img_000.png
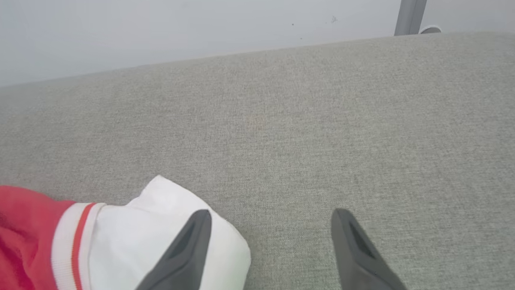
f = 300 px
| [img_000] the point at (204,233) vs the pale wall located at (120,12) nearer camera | the point at (204,233) |
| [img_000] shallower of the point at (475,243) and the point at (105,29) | the point at (475,243) |
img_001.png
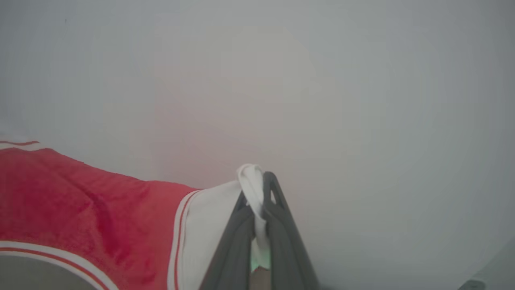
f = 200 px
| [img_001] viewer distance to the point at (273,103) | 29 cm |
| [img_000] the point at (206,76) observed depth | 32 cm |
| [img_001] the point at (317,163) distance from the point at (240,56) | 20 cm |
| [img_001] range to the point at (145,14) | 28 cm |
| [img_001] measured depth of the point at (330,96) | 27 cm |
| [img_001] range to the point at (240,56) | 27 cm |
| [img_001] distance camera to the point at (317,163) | 32 cm |
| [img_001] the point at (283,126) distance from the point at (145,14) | 26 cm |
